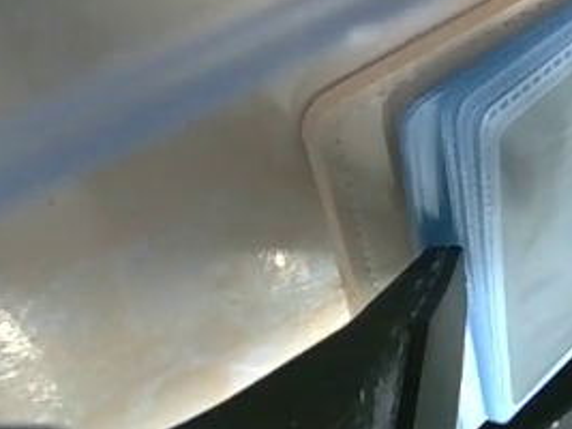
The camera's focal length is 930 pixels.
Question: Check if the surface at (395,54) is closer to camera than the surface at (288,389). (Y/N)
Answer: N

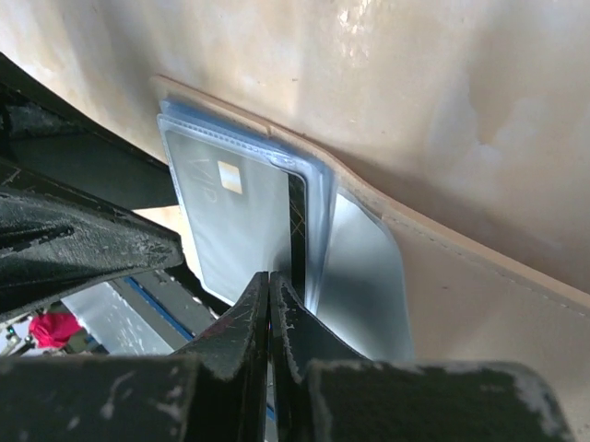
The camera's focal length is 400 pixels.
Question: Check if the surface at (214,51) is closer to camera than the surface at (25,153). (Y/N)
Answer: Y

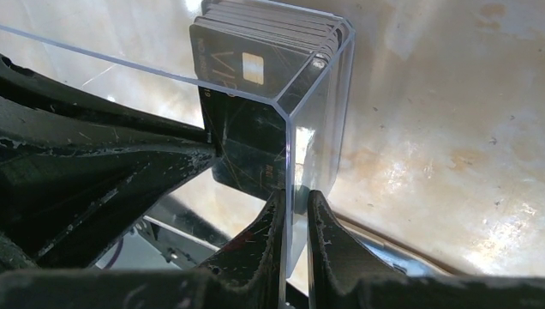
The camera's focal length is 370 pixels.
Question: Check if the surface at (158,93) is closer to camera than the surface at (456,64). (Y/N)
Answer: N

